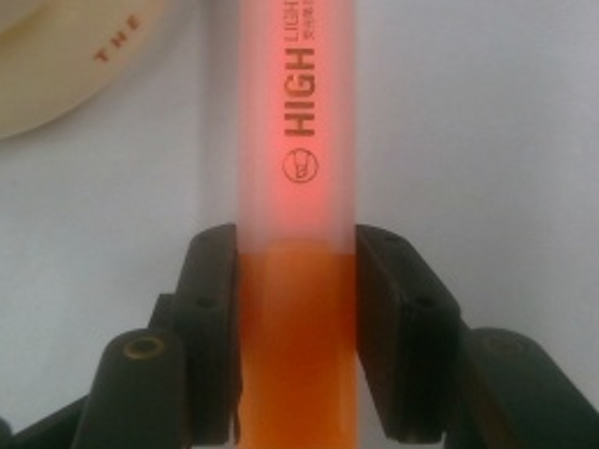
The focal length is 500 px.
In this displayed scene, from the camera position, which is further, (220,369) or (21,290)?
(21,290)

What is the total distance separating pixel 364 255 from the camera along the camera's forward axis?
8.7cm

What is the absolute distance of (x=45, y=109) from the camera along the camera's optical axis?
0.096m

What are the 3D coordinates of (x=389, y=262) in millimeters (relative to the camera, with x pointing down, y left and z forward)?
(6, -14, 82)

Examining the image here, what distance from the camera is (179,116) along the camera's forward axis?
0.115 metres

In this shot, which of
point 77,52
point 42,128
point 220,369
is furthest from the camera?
point 42,128

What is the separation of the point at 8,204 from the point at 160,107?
4.1 cm

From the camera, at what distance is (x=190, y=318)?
0.223ft

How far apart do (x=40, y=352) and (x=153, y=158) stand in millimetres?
50

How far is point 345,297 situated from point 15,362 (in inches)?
2.90

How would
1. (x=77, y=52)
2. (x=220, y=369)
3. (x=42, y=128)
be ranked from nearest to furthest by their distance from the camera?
(x=220, y=369) < (x=77, y=52) < (x=42, y=128)

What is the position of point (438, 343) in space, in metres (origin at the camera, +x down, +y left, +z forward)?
(0.017, -0.019, 0.072)

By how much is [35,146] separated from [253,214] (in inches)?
2.36

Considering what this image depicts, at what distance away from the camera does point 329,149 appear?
89 millimetres

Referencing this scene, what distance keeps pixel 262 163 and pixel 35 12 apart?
4.5 cm

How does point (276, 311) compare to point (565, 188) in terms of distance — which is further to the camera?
point (565, 188)

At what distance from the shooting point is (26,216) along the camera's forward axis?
0.107 m

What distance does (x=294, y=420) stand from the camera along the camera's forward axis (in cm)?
8.1

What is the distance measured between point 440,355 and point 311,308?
0.022 metres

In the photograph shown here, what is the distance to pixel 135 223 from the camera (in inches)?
4.35

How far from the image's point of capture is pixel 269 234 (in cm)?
8.5

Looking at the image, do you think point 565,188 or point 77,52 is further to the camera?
point 565,188

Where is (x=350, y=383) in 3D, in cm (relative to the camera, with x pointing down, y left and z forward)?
(2.7, -0.8, 8.5)
